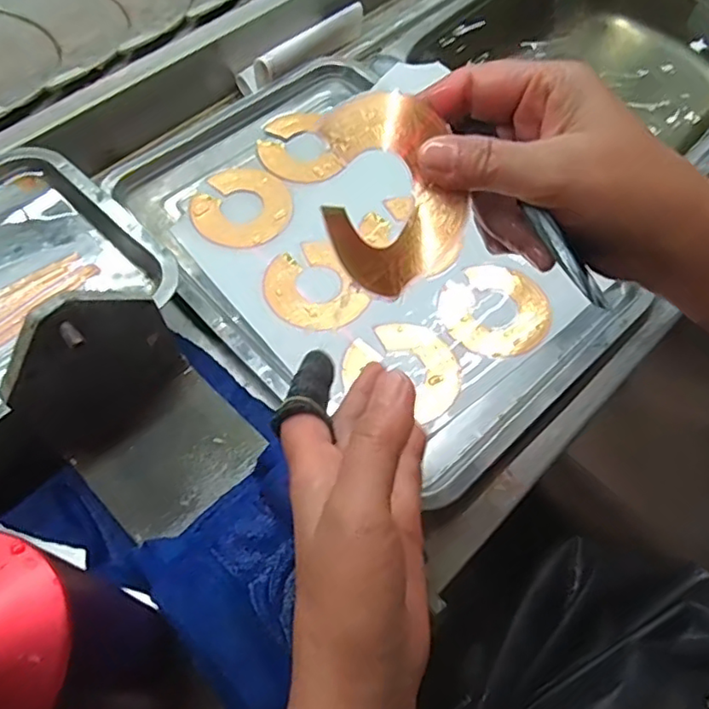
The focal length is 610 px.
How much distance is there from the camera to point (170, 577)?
1.079ft

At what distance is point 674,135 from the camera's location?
614mm

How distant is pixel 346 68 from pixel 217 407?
0.36 m

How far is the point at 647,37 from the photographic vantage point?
0.72 metres

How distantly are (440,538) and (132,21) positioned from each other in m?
0.56

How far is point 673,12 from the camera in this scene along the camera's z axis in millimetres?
743

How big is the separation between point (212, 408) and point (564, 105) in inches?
11.12

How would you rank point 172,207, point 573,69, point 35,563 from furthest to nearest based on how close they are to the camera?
1. point 172,207
2. point 573,69
3. point 35,563

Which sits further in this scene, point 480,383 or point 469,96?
point 480,383

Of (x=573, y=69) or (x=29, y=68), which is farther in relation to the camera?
(x=29, y=68)

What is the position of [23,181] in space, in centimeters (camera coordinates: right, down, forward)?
(-25.3, -13.2, 46.6)

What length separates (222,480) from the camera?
1.272 ft

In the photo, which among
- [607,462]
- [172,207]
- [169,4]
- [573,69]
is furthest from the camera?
[607,462]

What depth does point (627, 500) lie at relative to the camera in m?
1.04

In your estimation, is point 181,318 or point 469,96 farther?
point 181,318

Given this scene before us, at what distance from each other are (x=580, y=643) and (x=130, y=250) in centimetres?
40.8

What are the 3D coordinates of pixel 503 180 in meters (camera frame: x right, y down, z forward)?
(0.061, -0.071, 0.249)

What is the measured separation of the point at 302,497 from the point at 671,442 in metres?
0.97

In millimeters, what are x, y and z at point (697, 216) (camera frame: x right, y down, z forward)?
(137, -55, 243)

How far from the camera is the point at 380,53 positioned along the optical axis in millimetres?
623

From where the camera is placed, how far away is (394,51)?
62.9cm

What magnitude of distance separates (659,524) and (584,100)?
3.210 ft

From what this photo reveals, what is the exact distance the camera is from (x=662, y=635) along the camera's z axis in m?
0.37
